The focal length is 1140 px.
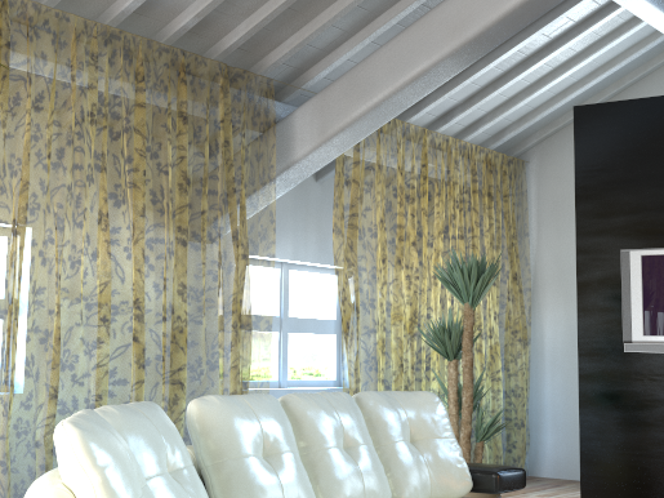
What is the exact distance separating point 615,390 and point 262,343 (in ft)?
17.0

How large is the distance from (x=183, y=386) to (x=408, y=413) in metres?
8.65

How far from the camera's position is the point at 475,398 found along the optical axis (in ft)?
22.0

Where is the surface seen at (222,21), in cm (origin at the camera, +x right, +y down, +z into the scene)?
(-62, -128, 634)

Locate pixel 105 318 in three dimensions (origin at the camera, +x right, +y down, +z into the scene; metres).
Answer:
(-2.76, 0.84, 13.81)

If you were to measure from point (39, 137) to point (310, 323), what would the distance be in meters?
3.31

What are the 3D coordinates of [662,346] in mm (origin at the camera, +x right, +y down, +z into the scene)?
(2015, 589, 7217)

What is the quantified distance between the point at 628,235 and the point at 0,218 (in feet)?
17.0

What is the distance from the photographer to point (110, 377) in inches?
406

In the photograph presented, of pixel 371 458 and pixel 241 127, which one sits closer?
pixel 371 458

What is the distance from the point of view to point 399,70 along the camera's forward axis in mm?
6597

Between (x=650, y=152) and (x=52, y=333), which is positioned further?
(x=52, y=333)

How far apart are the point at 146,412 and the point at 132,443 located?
21 centimetres

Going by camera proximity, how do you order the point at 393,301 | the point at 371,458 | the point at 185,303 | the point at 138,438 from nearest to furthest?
the point at 138,438 < the point at 371,458 < the point at 185,303 < the point at 393,301

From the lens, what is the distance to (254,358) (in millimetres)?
12005

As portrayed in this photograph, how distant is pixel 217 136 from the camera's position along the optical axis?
1173 cm

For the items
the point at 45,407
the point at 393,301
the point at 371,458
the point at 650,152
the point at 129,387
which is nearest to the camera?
the point at 371,458

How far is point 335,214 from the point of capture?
15970mm

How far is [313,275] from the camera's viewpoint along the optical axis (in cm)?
890

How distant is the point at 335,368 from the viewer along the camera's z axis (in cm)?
906

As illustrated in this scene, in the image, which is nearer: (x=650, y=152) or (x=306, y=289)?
(x=650, y=152)

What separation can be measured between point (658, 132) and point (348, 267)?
10652mm

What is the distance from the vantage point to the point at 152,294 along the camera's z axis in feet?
35.1
